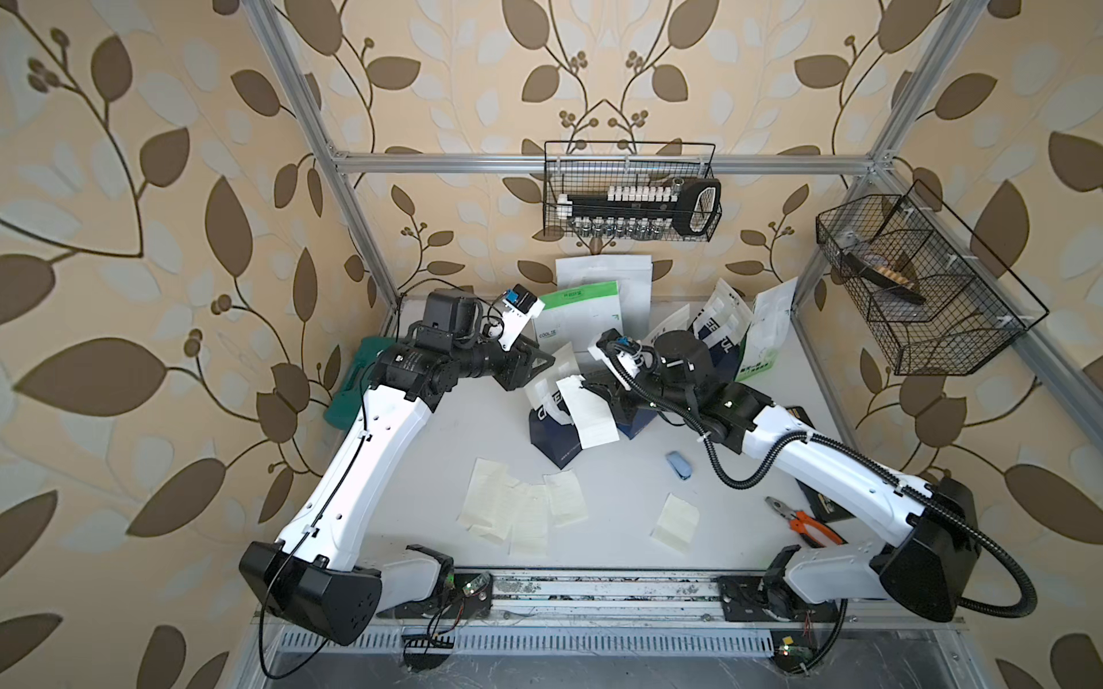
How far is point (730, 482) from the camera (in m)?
0.51
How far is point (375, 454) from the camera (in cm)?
43.6
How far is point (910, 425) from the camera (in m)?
0.85
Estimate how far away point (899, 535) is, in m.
0.42
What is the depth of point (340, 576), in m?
0.38
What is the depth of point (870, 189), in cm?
94.5
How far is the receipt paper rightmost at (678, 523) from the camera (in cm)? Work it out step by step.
Physical size ≈ 9.0 cm
Opposite edges: (668, 544), (687, 502)
Size in the image = √((687 - 668)² + (544 - 502)²) = 46 px
Focal length ≈ 420 px
Depth = focal length · physical size / size in the image = 420 · 9.0 / 46 = 82.2 cm
